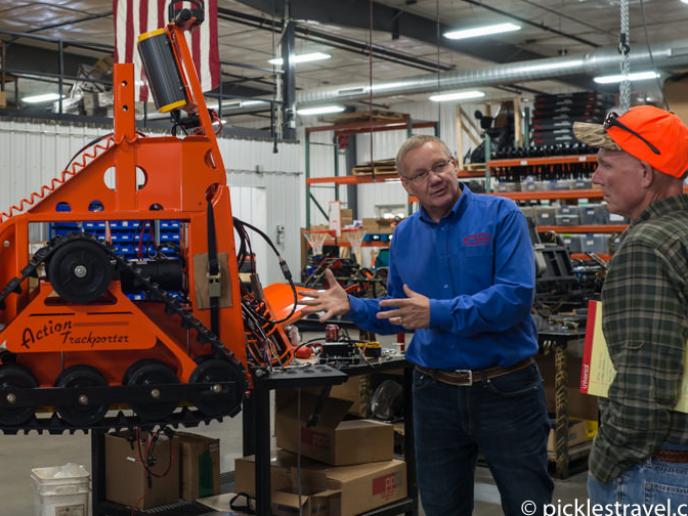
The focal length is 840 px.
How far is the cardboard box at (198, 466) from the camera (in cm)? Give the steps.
Endpoints: (188, 432), (193, 500)
Physical span ~ 34.5 cm
Span in pixels = sqrt((193 - 188)**2 + (500 - 432)**2) = 68 px
Depth = focal length * physical span / span in pixels = 840 * 34.5 / 68 = 426.2 cm
